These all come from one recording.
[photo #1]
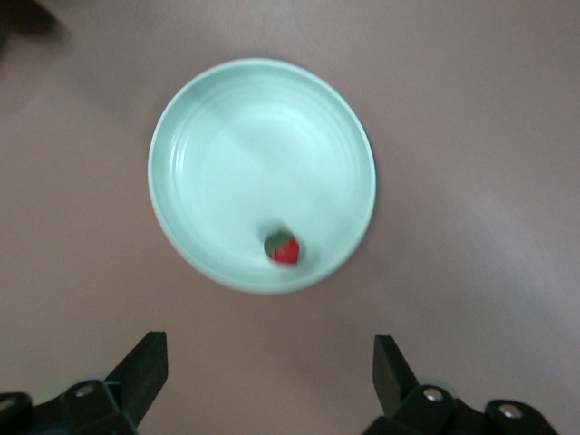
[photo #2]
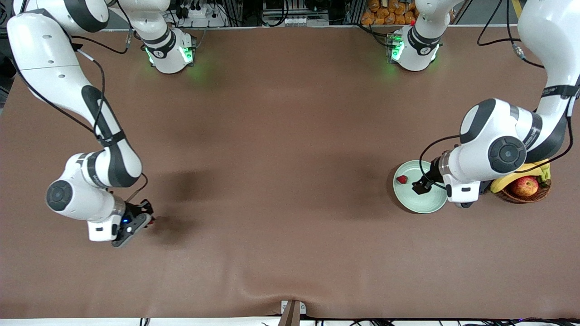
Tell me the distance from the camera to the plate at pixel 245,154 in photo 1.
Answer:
12.5 inches
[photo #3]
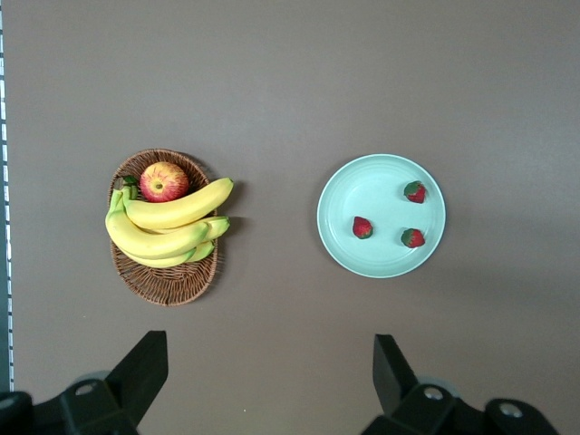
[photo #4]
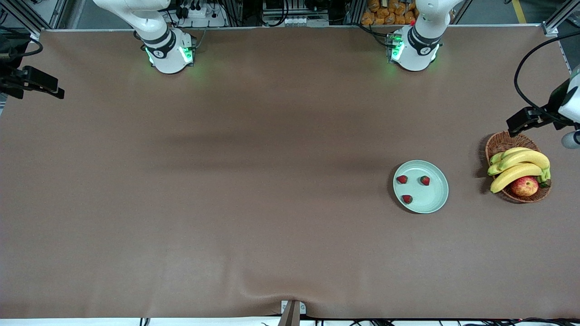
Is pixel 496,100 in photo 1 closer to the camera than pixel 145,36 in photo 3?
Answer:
yes
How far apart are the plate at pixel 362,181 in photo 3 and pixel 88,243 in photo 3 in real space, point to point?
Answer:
21.2 inches
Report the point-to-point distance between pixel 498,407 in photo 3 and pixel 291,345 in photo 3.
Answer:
22.7 inches
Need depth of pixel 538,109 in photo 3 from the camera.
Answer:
20.5 inches
